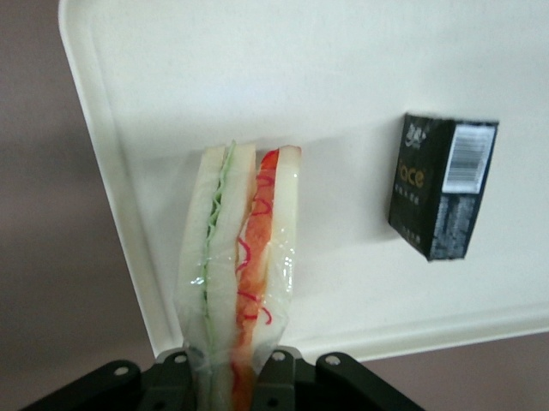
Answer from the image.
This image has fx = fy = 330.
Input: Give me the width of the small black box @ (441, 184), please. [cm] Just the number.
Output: 5
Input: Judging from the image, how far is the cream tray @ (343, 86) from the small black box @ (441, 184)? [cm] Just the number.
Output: 8
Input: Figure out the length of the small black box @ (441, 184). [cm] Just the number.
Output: 8
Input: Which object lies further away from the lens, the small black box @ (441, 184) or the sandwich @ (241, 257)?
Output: small black box
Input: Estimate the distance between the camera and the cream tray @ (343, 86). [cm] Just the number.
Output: 20
